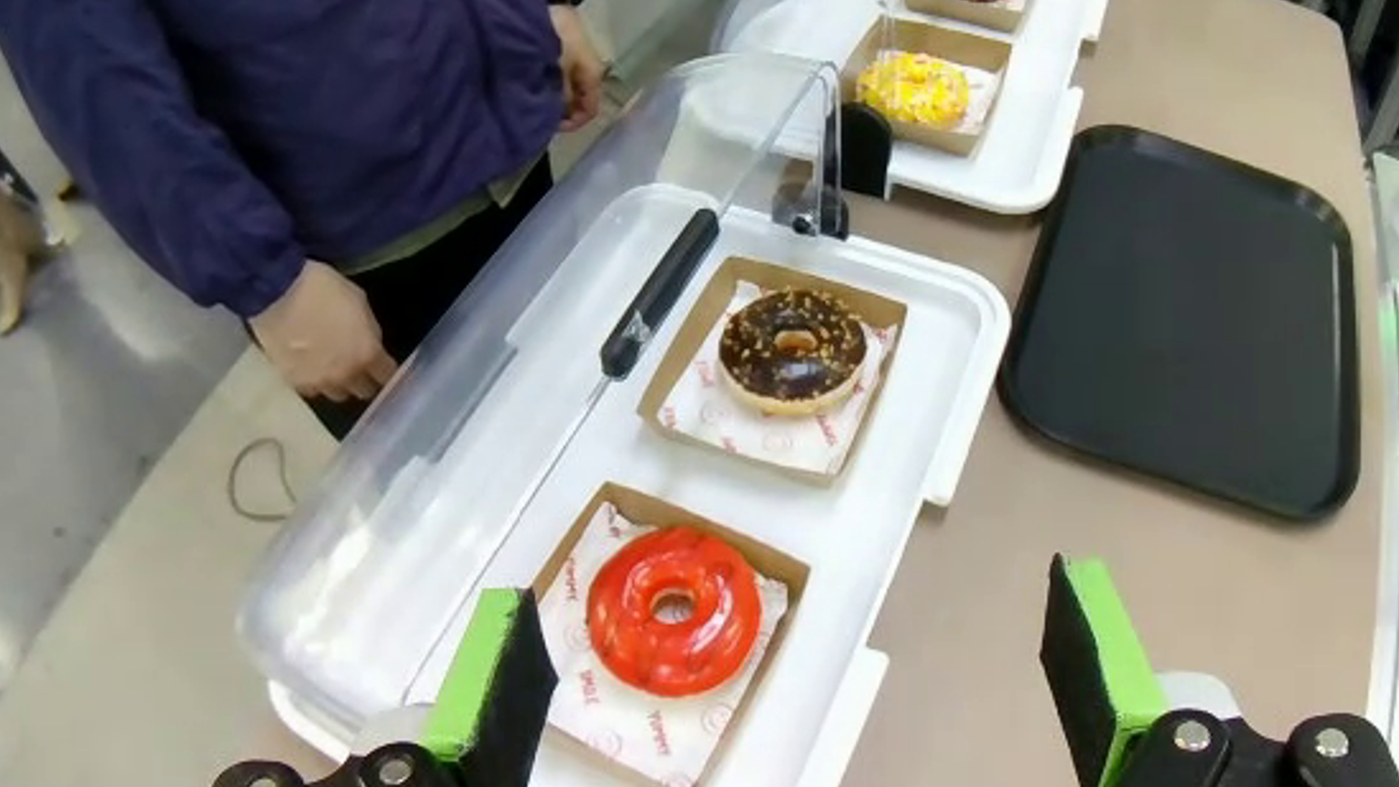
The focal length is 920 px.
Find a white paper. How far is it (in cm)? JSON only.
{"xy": [663, 737], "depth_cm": 44.6}
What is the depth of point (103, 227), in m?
2.09
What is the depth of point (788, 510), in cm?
53.2
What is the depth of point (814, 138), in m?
0.64
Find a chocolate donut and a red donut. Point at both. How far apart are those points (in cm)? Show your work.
Chocolate donut: pixel (793, 347), depth ≈ 58.3 cm
Red donut: pixel (691, 569), depth ≈ 47.2 cm
Offset in the image plane ≈ 12.8 cm
Depth offset = 58.3 − 47.2 = 11.1 cm
Distance = √(offset in the image plane² + depth offset²) = √(12.8² + 11.1²) = 16.9 cm
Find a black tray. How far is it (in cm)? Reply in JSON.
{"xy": [1186, 327], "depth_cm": 61.4}
